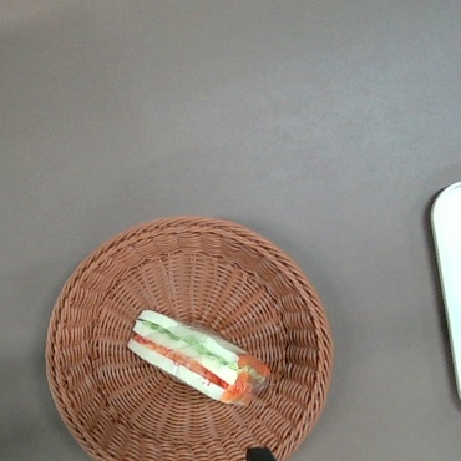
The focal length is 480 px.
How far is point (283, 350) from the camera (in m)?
0.533
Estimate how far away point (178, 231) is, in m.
0.481
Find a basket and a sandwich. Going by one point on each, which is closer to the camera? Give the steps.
Basket: pixel (100, 364), depth ≈ 54.6 cm
Sandwich: pixel (197, 355), depth ≈ 44.9 cm
Comparison: 44.9 < 54.6
Closer: sandwich
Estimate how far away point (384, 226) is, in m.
0.521
